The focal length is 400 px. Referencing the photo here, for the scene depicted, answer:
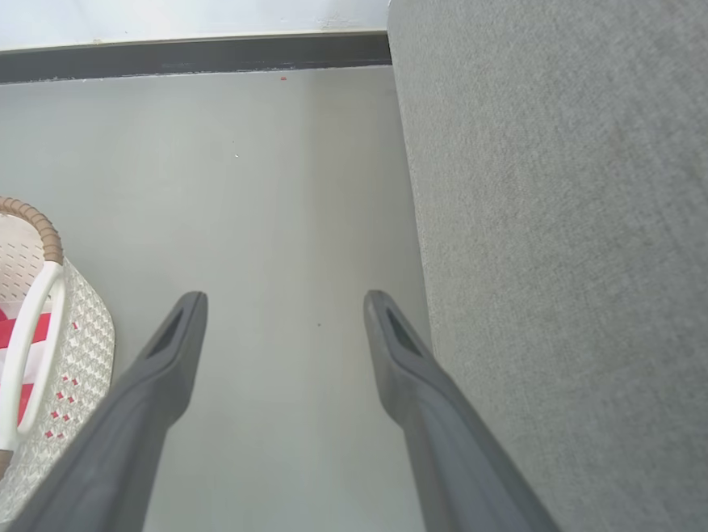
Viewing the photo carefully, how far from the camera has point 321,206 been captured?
1.481 feet

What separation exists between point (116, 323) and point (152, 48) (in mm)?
382

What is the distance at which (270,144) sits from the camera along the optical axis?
490 mm

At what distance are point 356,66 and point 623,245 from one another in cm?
51.6

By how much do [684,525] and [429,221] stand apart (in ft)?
0.68

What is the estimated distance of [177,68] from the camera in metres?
0.54

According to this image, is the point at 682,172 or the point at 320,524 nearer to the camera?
the point at 682,172

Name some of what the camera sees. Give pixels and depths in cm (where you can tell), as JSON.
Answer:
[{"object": "dark baseboard", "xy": [146, 55], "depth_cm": 51.7}, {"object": "basket", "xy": [26, 351]}]

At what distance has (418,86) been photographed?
31.5cm

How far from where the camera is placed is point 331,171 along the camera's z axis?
1.561ft

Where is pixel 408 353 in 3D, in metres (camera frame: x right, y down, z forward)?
(0.012, 0.019, 0.087)

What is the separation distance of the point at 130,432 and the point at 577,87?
0.17 m

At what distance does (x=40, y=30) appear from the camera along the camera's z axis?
18.64 inches

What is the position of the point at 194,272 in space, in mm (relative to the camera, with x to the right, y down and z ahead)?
(-170, 5, 402)

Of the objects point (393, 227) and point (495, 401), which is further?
point (393, 227)

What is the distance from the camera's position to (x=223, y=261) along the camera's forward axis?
410mm

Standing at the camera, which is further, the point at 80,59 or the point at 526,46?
the point at 80,59

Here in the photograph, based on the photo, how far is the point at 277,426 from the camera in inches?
13.35
